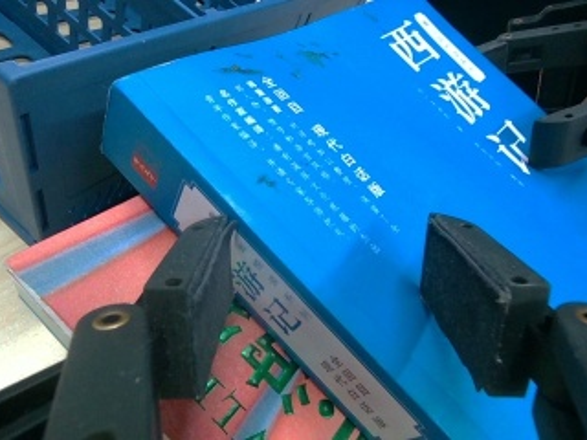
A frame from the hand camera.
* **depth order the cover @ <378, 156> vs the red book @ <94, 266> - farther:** The cover
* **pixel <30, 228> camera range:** 16.0 cm
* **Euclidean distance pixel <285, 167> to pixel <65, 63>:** 7.5 cm
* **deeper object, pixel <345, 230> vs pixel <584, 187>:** Pixel <584, 187>
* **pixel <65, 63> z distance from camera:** 11.7 cm
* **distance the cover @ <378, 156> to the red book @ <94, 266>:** 9.0 cm
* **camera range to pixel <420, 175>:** 13.3 cm
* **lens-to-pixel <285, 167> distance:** 10.4 cm
